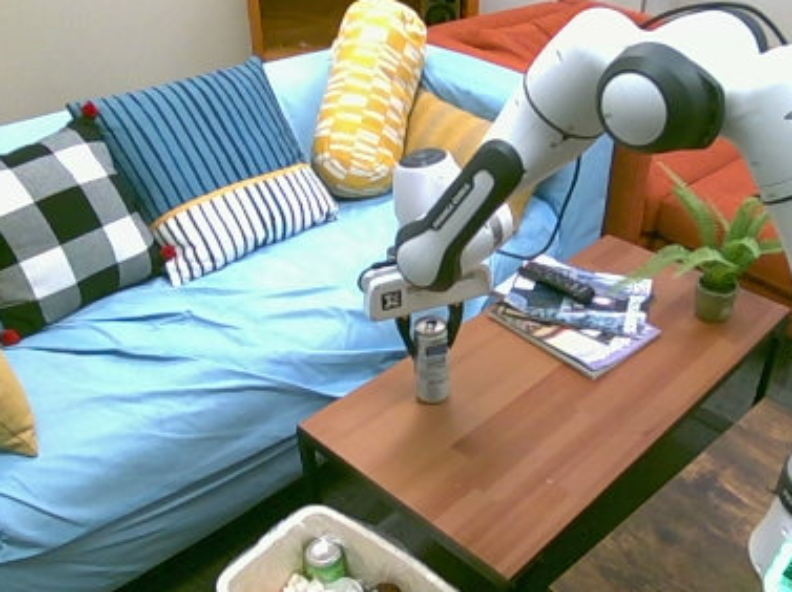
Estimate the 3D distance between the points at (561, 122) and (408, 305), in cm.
44.0
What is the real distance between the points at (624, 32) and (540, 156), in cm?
16.0
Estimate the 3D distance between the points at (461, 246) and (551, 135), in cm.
18.0
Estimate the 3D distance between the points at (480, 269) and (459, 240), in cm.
25.2
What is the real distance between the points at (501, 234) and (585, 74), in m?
0.298
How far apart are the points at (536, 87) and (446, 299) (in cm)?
43.9
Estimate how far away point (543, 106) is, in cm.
90.9
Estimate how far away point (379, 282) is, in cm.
121.5
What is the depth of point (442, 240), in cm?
102.7
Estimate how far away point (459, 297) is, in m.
1.284
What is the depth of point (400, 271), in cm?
122.8
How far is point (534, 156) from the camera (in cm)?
93.5
